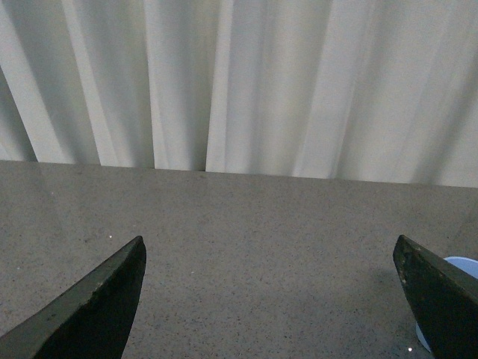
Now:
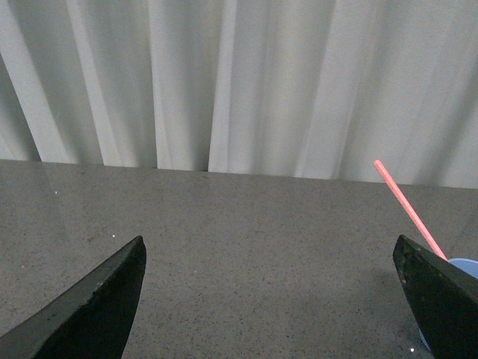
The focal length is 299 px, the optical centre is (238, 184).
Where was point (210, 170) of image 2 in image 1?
[207, 170]
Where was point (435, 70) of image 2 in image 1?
[433, 69]
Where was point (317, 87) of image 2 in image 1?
[314, 86]
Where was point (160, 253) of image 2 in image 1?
[157, 253]
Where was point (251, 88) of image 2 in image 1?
[248, 87]
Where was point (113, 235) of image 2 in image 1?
[110, 236]
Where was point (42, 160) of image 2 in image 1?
[39, 160]
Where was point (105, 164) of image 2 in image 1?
[102, 164]
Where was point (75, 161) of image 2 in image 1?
[71, 161]
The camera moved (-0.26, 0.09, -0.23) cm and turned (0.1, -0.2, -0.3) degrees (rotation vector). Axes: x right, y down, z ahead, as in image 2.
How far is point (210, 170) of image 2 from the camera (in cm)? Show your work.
Match in image 1: (207, 170)
Lens distortion: small
With the camera's turn undone = (207, 170) rotated by (-0.1, 0.2, 0.3) degrees = (208, 170)
Parallax in x = 208 − 210 = -2 px, too small to triangulate
Depth by eye ≈ 72.7 cm
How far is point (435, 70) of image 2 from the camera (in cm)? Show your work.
Match in image 1: (433, 69)
Lens distortion: small
With the camera's turn undone = (433, 69) rotated by (-0.1, 0.2, 0.3) degrees = (435, 70)
Parallax in x = 435 − 435 = 0 px, too small to triangulate
Depth by eye ≈ 54.8 cm
